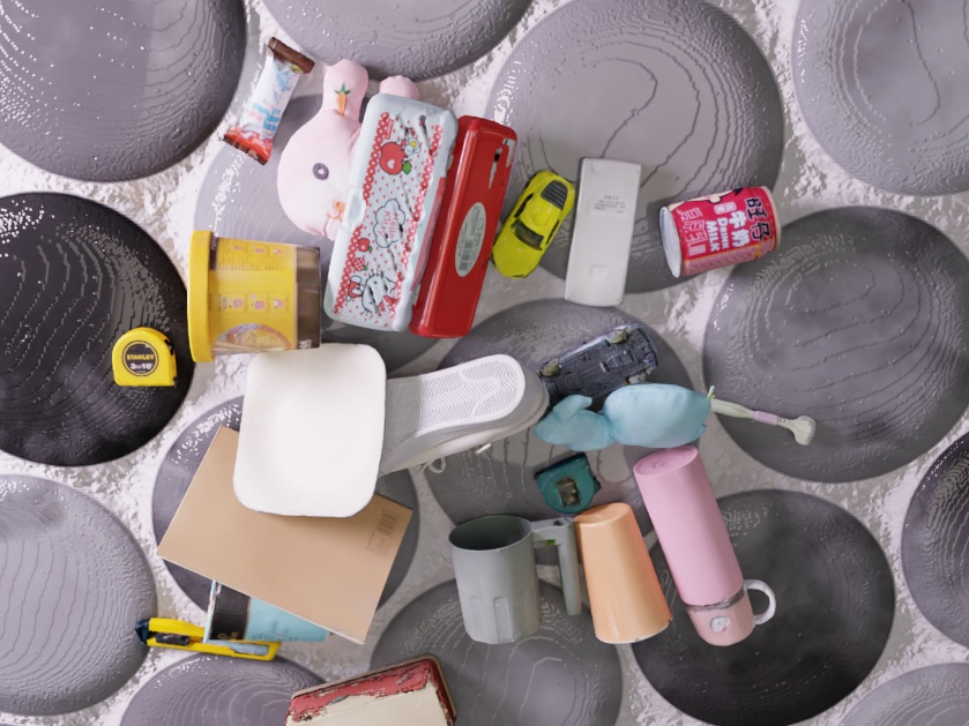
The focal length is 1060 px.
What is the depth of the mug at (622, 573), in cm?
104.9
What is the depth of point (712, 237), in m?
0.928
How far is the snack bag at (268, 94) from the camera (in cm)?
95.4
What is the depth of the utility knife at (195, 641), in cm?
110.2
